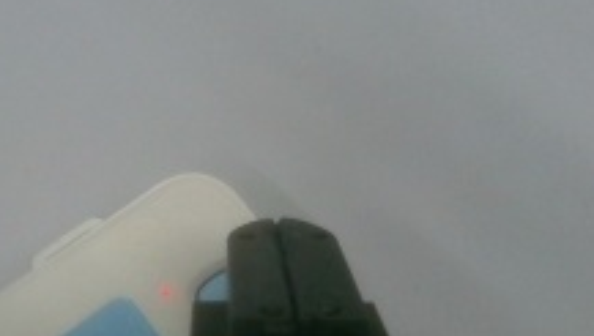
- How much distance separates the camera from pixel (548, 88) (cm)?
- Maybe 19.0 centimetres.
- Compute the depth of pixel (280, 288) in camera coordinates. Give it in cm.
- I'd say 8.7 centimetres.
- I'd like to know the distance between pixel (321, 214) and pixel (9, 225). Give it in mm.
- About 82 millimetres.
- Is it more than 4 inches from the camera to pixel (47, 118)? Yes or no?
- Yes
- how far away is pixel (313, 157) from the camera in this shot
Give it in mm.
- The camera is 167 millimetres from pixel (313, 157).
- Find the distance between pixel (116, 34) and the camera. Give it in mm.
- Looks like 168 millimetres.
